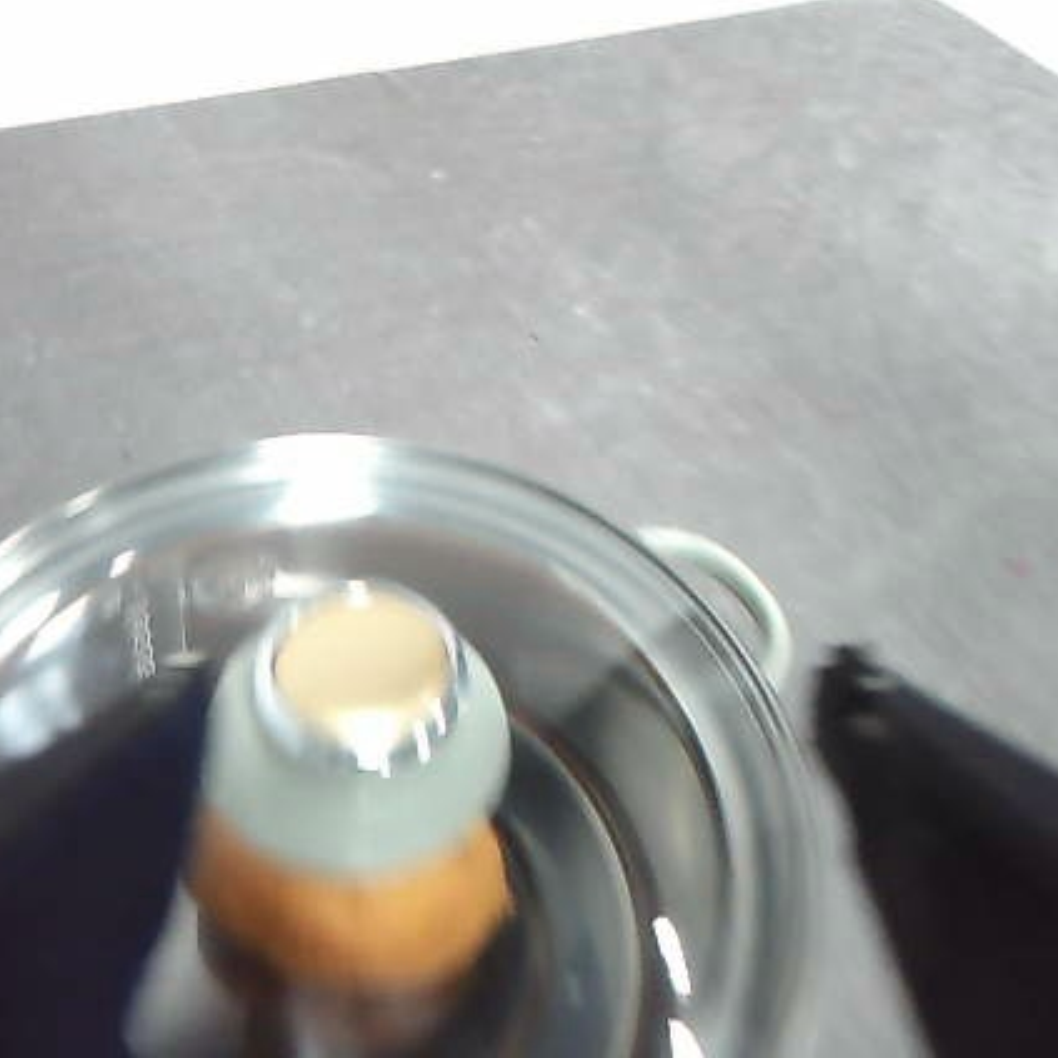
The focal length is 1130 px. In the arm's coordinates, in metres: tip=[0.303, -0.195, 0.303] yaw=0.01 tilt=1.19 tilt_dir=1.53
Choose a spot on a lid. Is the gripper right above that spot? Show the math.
Lid: pixel (656, 831)
Spot straight below the gripper: below the image
Error right in the image: about 0.074 m
Error up in the image: about 0.107 m
Image right, in the arm's axes = (cos(yaw), sin(yaw)) = (cos(0.01), sin(0.01)) = (1.000, 0.010)
Image up, in the arm's axes = (-sin(yaw), cos(yaw)) = (-0.010, 1.000)
Move = error right * image right + error up * image up = 0.074 * (1.000, 0.010) + 0.107 * (-0.010, 1.000) = (0.073, 0.108) m
Target = tip + move = (0.303, -0.195) + (0.073, 0.108) = (0.376, -0.087) m
Distance to move = sqrt(0.073^2 + 0.108^2) = 0.130 m
Lined up (within 0.02 m)? 0.130 >= 0.02, so no
